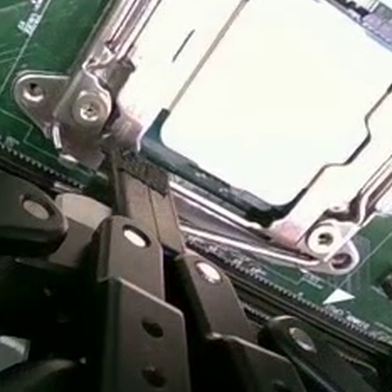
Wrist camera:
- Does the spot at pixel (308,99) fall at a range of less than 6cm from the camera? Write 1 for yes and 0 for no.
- 0
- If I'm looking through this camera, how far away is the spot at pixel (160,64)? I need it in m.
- Around 0.148m
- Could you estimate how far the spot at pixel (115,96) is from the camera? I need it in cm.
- Around 15.1cm
